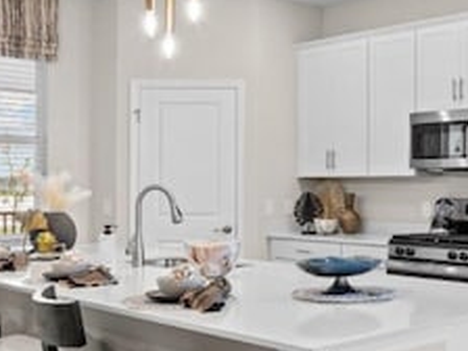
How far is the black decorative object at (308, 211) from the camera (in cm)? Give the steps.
Edges: (308, 190), (308, 233)
Real size ≈ 33.9 cm
Apparent size = 233 − 190 = 43 px
Focal length ≈ 790 px
Depth = focal length × real size / apparent size = 790 × 33.9 / 43 = 622.8 cm
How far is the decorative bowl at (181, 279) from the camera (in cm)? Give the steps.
Edges: (156, 290), (202, 272)
Real size ≈ 15.4 cm
Apparent size = √((202 − 156)² + (290 − 272)²) = 49 px
Depth = focal length × real size / apparent size = 790 × 15.4 / 49 = 248.3 cm
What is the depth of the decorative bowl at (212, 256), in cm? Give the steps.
Edges: (186, 258), (236, 258)
Real size ≈ 16.9 cm
Apparent size = 236 − 186 = 50 px
Depth = focal length × real size / apparent size = 790 × 16.9 / 50 = 267.0 cm
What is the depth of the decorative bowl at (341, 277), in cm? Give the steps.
Edges: (297, 263), (380, 263)
Real size ≈ 27.3 cm
Apparent size = 380 − 297 = 83 px
Depth = focal length × real size / apparent size = 790 × 27.3 / 83 = 259.8 cm
